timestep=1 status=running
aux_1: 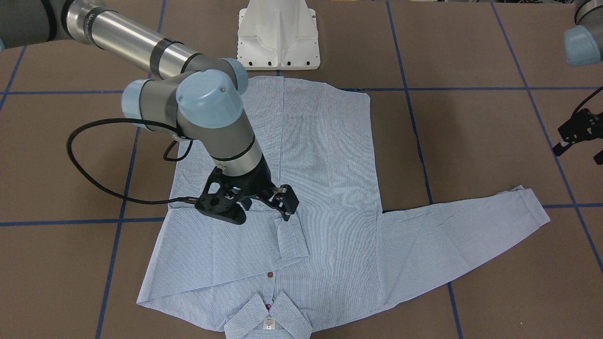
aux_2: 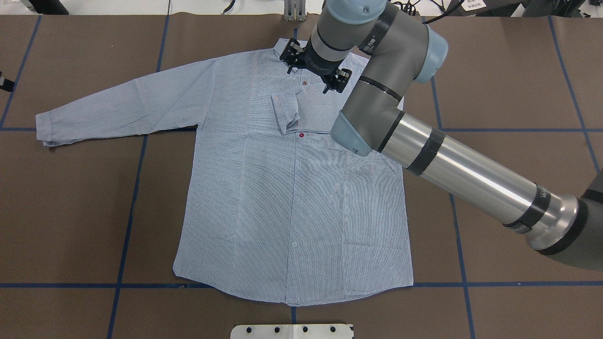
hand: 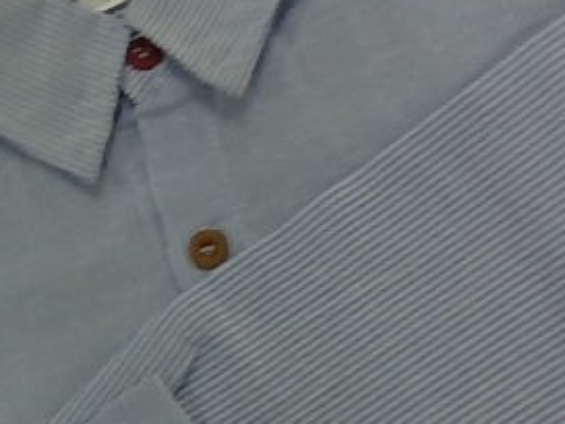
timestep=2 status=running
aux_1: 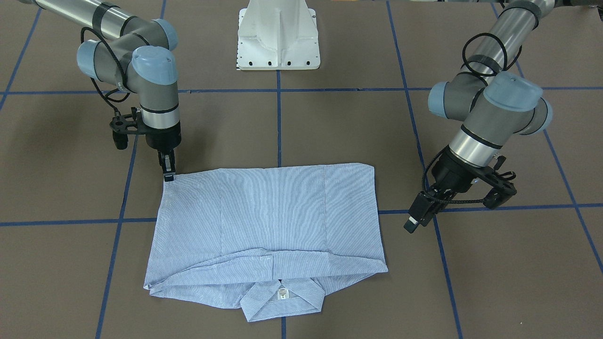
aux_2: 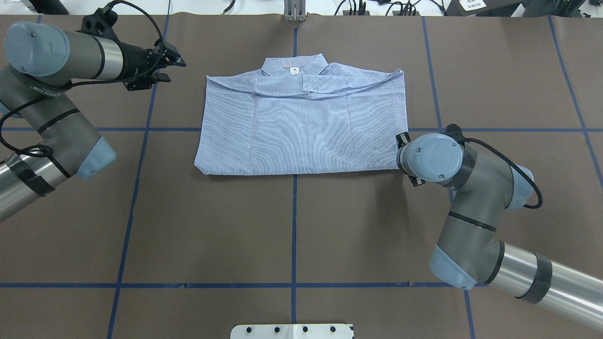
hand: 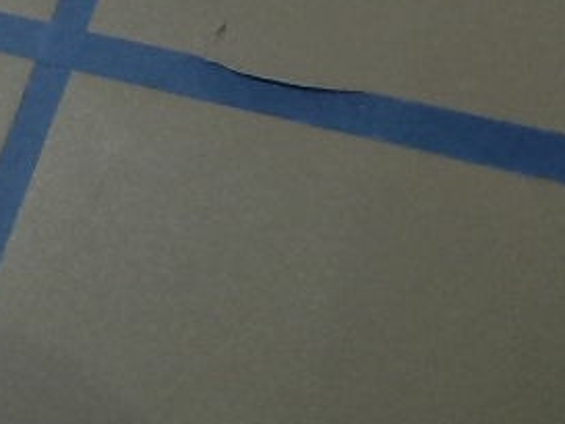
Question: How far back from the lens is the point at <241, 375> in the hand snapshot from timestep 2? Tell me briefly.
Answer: 19.4 centimeters or so.

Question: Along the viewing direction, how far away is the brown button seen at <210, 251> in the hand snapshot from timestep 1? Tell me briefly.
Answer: Roughly 30.7 centimeters.

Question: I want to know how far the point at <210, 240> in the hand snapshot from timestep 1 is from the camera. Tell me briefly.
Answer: 30.8 centimeters from the camera.

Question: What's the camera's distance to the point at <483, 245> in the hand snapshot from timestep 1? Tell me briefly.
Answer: Looks like 29.2 centimeters.

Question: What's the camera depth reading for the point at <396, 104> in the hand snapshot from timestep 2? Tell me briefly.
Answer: I'd estimate 20.3 centimeters.

